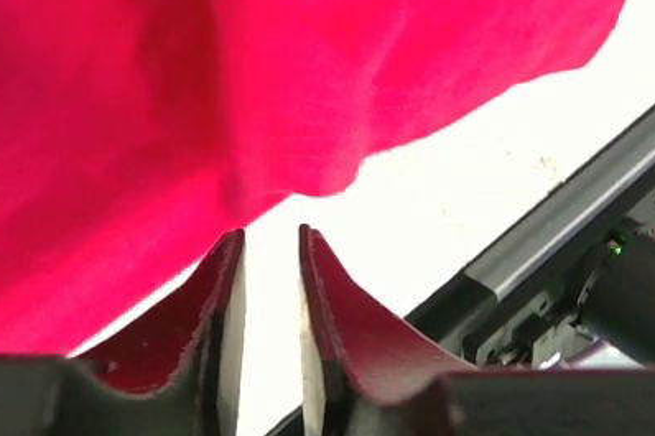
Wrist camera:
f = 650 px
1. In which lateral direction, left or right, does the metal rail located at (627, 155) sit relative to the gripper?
right
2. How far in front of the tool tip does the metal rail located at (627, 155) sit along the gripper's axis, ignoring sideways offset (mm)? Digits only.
141
